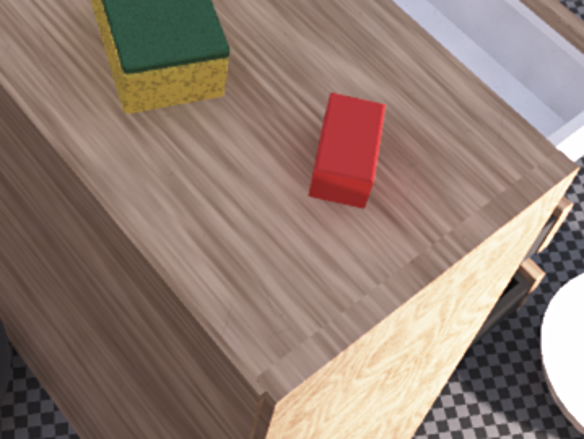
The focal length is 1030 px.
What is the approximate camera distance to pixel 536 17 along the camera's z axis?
0.665 m

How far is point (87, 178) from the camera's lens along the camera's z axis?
52.2cm

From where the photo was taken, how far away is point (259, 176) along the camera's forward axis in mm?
536

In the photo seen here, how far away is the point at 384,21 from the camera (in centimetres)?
60.6

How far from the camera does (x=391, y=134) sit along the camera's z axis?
0.562 meters

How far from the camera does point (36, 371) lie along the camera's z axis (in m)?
0.899

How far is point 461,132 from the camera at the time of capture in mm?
569

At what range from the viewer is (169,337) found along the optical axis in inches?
21.20

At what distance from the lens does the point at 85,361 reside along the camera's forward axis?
72.7 centimetres
